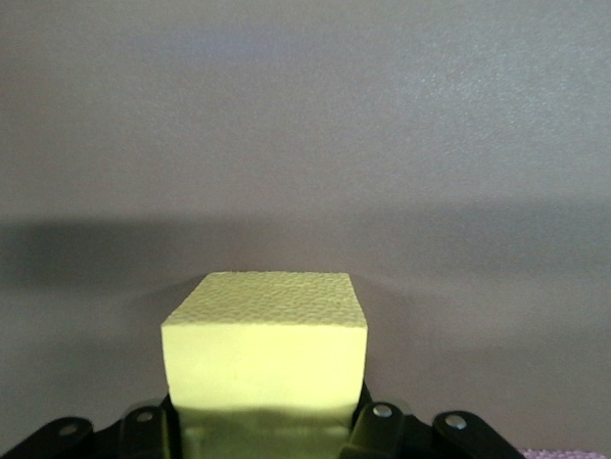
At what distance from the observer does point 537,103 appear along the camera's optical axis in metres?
0.158

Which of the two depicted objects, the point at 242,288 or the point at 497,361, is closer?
the point at 242,288

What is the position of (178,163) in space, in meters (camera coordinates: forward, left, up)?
(0.165, 0.053, 0.028)

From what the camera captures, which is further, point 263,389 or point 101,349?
point 101,349

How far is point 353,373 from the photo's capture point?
11.6cm

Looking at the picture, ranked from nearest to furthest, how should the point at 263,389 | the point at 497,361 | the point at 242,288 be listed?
the point at 263,389 < the point at 242,288 < the point at 497,361

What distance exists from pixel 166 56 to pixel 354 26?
0.251 ft

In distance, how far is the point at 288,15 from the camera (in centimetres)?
15.5

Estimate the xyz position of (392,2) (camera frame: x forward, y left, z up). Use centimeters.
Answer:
(15.4, -3.4, 8.9)

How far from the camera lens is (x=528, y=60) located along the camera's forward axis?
0.512 feet

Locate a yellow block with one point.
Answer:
(265,352)

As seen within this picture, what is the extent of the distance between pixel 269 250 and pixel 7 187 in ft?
0.384

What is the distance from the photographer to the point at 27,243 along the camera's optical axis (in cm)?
17.2

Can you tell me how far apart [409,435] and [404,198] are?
0.091 meters

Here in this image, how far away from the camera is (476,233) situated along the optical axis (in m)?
0.167

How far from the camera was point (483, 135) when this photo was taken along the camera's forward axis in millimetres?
161

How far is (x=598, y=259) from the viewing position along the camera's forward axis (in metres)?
0.167

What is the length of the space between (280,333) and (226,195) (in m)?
0.074
